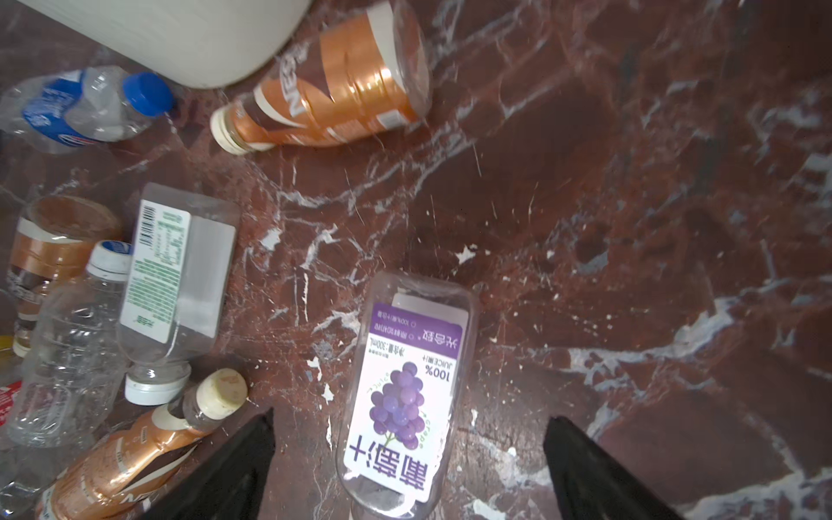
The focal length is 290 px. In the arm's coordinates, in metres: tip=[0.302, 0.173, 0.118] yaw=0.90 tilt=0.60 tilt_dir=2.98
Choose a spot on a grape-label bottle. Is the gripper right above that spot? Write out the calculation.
Grape-label bottle: pixel (405, 397)
Going straight down, the gripper lands at: (441, 367)
Error right in the picture ≈ -0.021 m
Error up in the picture ≈ -0.018 m
Picture right, in the arm's axes = (cos(yaw), sin(yaw)) = (cos(0.90), sin(0.90)) = (0.622, 0.783)
Picture up, in the arm's axes = (-sin(yaw), cos(yaw)) = (-0.783, 0.622)
Move = error right × picture right + error up × picture up = -0.021 × (0.622, 0.783) + (-0.018) × (-0.783, 0.622) = (0.001, -0.028) m
Goal = tip + move = (0.302, 0.173) + (0.001, -0.028) = (0.303, 0.145) m
Distance to move = √(0.001² + (-0.028)²) = 0.028 m
Lined up (within 0.02 m)? 0.028 ≥ 0.02, so no
